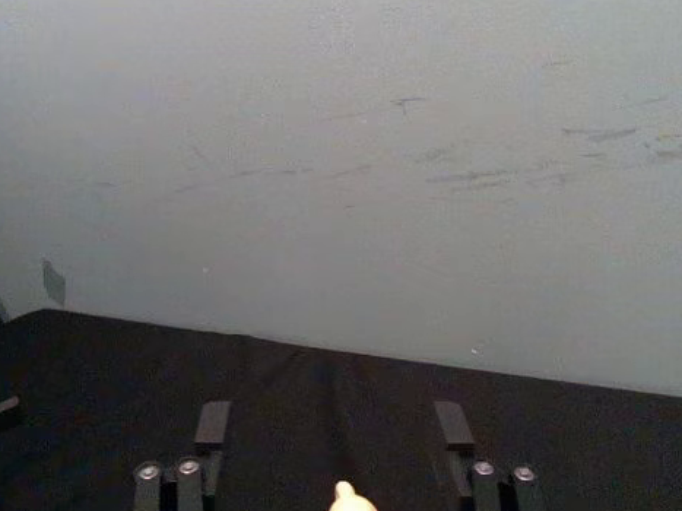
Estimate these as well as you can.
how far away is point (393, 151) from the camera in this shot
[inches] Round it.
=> Around 17 in.
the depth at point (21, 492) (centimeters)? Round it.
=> About 45 cm.
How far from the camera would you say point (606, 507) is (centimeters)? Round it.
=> 33 cm, roughly.
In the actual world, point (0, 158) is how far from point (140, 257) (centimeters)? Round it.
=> My estimate is 26 cm.
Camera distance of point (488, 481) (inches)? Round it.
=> I'd say 5 in.
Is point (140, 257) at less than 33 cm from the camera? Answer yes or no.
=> No.
